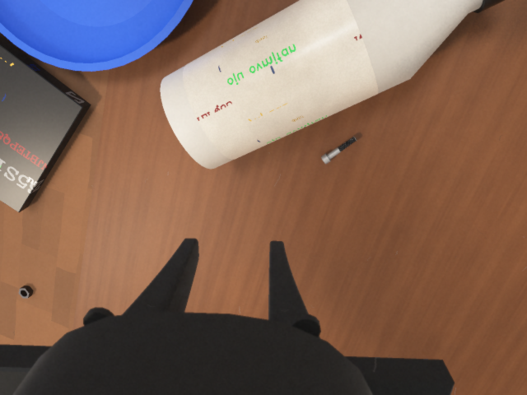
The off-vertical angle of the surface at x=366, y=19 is 83°.
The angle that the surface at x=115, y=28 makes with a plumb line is 67°.
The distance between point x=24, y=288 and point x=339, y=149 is 293 millimetres.
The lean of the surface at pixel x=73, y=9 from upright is 90°.
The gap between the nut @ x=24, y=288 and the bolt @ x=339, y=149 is 278 millimetres.
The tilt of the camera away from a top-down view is 20°.
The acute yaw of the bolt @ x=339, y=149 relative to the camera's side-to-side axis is 38°.
